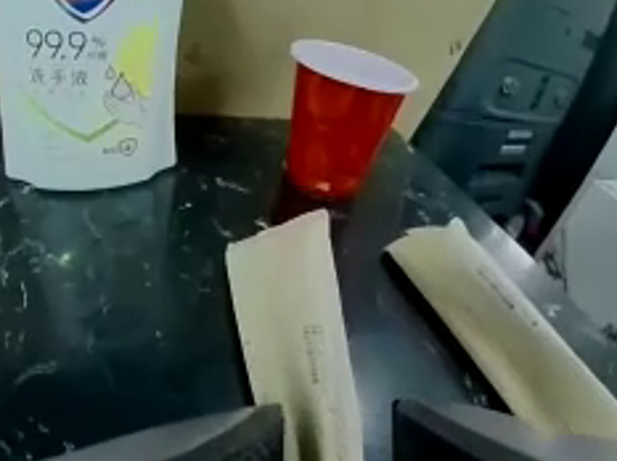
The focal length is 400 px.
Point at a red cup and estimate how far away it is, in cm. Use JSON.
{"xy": [342, 112], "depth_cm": 21.2}
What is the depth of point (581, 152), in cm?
114.6
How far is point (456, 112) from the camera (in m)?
0.79
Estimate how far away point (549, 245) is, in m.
0.65
